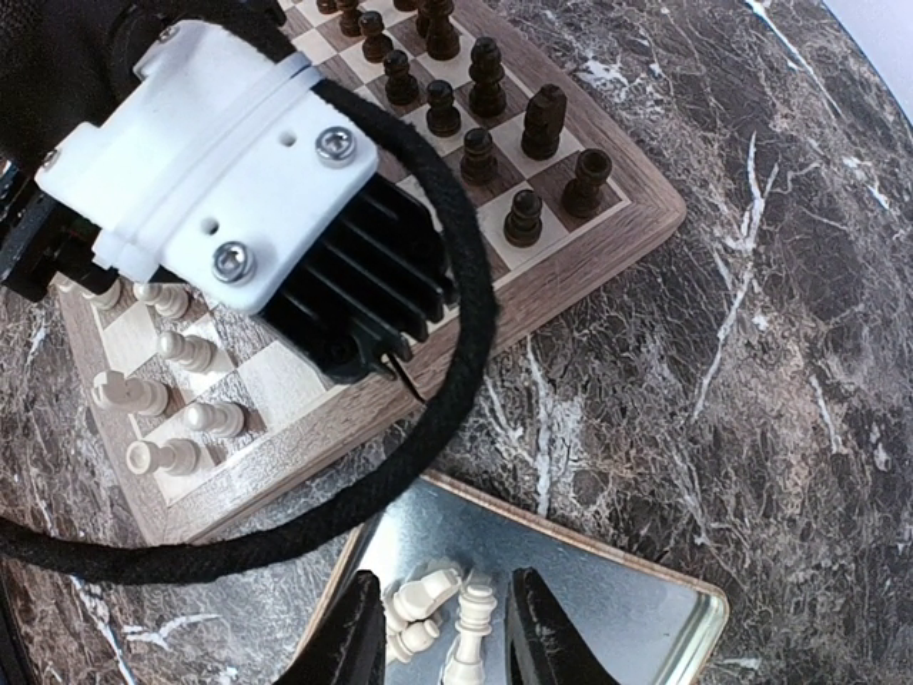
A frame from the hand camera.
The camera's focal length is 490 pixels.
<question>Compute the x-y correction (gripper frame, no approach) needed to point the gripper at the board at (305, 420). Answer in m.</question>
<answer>0.055 meters left, 0.021 meters down</answer>
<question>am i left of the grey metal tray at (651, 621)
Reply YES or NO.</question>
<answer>YES</answer>
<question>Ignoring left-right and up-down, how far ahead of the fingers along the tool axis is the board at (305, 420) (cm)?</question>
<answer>9.4 centimeters</answer>
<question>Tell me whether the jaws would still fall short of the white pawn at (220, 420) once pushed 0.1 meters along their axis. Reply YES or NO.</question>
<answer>NO</answer>
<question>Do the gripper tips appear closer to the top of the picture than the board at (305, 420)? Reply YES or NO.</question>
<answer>NO</answer>
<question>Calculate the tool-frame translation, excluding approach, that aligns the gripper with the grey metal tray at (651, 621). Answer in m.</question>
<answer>0.093 meters right, 0.104 meters down</answer>
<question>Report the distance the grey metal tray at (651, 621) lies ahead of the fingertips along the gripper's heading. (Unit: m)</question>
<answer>0.049 meters</answer>
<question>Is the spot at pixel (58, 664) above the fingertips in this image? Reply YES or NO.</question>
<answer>NO</answer>
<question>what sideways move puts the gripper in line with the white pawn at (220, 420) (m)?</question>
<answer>0.088 meters left</answer>
